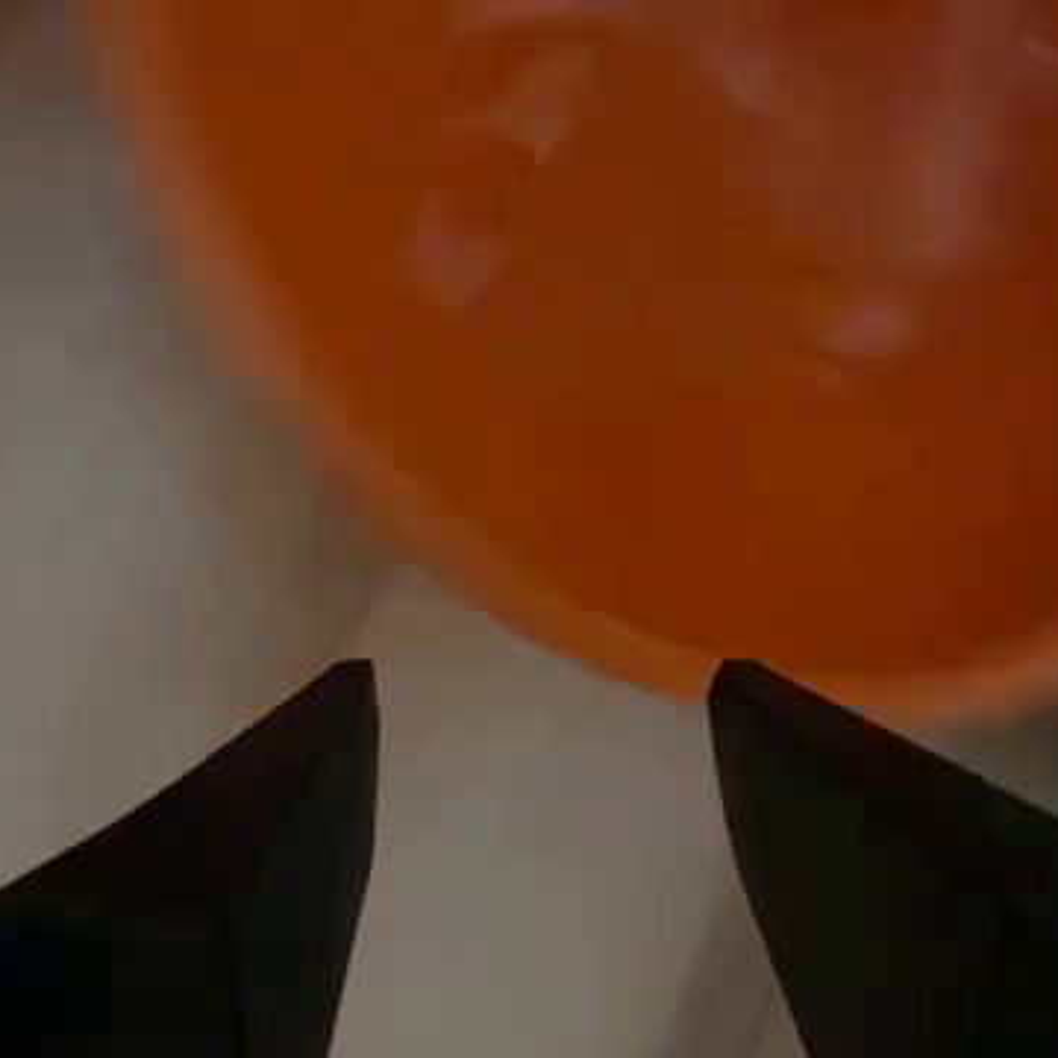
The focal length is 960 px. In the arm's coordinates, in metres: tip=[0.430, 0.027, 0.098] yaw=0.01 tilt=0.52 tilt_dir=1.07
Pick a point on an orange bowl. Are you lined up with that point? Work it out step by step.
Orange bowl: pixel (900, 421)
Going straight down, the gripper lands at: (371, 660)
Gap right in the image ≈ 0.093 m
Gap up in the image ≈ 0.047 m
Image right, in the arm's axes = (cos(yaw), sin(yaw)) = (cos(0.01), sin(0.01)) = (1.000, 0.010)
Image up, in the arm's axes = (-sin(yaw), cos(yaw)) = (-0.010, 1.000)
Move = gap right · image right + gap up · image up = 0.093 · (1.000, 0.010) + 0.047 · (-0.010, 1.000) = (0.093, 0.048) m
Goal = tip + move = (0.430, 0.027) + (0.093, 0.048) = (0.523, 0.075) m
Distance to move = √(0.093² + 0.048²) = 0.105 m
Lined up (within 0.02 m)? 0.105 ≥ 0.02, so no
